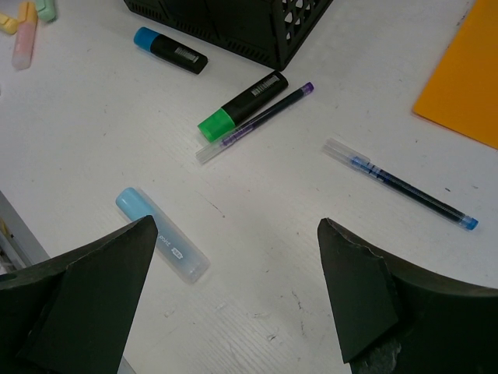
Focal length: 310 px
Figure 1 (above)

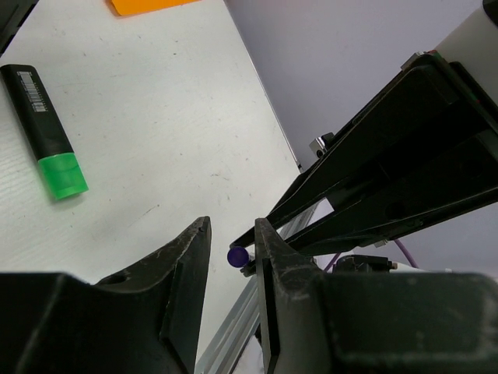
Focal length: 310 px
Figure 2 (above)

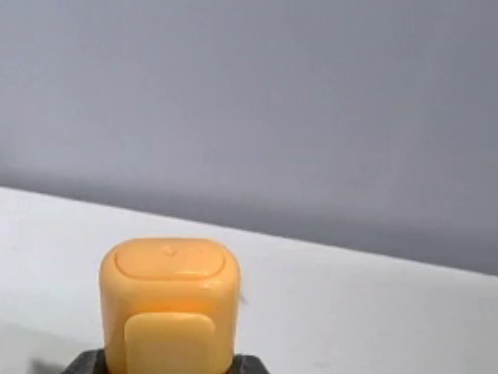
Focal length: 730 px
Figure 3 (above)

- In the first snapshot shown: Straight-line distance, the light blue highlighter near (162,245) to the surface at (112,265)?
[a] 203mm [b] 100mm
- a
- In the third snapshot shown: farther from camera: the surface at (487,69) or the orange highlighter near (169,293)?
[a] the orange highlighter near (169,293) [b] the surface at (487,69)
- b
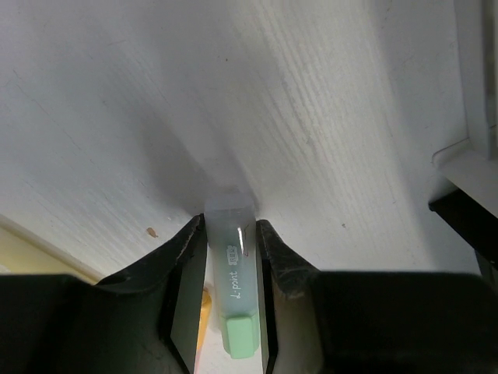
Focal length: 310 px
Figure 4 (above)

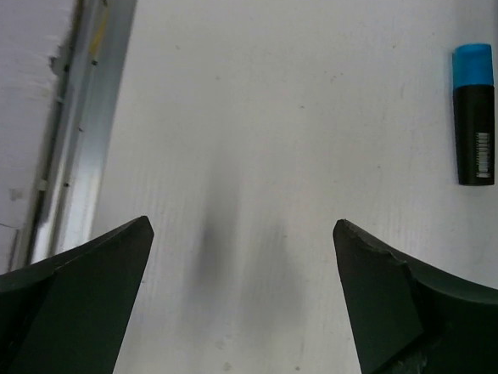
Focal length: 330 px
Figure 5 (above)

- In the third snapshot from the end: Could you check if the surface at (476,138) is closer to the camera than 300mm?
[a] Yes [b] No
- b
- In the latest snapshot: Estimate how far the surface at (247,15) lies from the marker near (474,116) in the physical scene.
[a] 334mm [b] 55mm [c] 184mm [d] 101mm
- c
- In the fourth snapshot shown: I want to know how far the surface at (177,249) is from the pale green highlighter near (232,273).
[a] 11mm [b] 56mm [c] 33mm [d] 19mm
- b
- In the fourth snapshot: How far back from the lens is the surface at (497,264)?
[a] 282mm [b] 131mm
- b
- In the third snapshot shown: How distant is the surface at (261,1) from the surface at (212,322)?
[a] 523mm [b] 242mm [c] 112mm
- b
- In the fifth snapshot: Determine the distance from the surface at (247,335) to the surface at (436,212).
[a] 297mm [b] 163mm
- b
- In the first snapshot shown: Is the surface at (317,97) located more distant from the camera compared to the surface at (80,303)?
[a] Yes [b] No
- a
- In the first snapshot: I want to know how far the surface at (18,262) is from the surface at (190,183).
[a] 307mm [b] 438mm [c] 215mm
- c
